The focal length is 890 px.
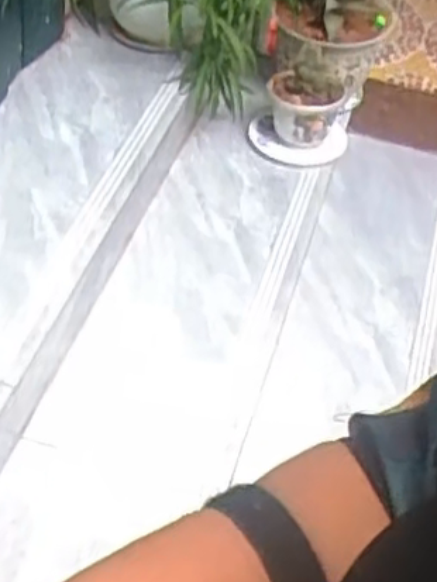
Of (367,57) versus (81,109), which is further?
(367,57)

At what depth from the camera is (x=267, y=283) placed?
1.49 m

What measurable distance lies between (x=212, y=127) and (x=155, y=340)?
1.822 feet

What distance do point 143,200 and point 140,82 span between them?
0.871 feet

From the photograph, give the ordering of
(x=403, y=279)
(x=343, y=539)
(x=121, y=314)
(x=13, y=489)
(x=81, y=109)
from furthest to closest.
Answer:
1. (x=403, y=279)
2. (x=81, y=109)
3. (x=121, y=314)
4. (x=13, y=489)
5. (x=343, y=539)

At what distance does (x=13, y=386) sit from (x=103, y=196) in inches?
14.95

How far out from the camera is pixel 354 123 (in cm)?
196.8

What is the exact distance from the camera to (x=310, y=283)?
5.512 feet

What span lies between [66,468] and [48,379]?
0.13 metres

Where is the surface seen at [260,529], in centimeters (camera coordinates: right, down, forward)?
(1.5, 8.6, 32.9)

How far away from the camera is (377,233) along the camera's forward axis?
1.83 metres

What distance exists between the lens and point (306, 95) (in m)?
1.74

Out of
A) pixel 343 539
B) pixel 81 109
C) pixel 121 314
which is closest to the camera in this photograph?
pixel 343 539

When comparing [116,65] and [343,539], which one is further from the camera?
[116,65]

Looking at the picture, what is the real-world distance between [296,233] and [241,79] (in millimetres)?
395

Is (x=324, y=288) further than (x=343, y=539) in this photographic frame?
Yes

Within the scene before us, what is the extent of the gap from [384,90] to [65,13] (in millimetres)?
828

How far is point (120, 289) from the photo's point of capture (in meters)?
1.44

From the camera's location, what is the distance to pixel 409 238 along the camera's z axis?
72.53 inches

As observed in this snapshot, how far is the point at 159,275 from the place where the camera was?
1494mm

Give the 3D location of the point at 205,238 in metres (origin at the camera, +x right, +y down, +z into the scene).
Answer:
(-0.024, -0.092, 1.560)

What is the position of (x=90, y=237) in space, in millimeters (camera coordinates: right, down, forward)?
(-195, -82, 1354)

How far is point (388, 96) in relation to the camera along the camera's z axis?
2121mm
